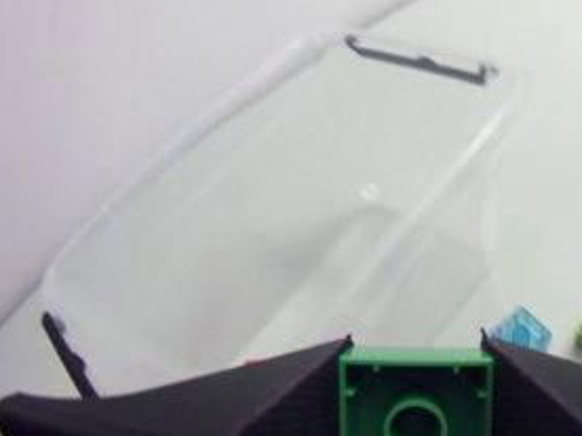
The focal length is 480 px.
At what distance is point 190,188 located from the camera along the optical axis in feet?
1.08

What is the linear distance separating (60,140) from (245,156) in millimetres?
319

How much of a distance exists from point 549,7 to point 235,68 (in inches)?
18.12

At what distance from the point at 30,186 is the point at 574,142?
62.2 cm

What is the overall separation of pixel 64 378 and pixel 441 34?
64.5 centimetres

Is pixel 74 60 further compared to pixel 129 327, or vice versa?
pixel 74 60

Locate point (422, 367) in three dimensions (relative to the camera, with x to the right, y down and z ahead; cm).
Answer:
(2.7, 3.2, 9.4)

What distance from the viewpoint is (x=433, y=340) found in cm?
34.0

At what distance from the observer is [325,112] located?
38.2cm

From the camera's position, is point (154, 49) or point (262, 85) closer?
point (262, 85)

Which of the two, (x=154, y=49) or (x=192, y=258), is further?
(x=154, y=49)

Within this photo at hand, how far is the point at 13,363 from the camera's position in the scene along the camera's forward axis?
519 millimetres

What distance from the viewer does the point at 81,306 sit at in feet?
0.95

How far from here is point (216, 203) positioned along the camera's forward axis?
1.132 ft

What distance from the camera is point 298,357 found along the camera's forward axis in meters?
0.09

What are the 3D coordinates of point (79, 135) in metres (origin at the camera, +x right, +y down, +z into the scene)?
(-0.267, -0.098, 0.547)

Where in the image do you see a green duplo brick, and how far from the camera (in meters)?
[416, 424], 0.092 meters

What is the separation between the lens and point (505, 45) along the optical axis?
54.8cm
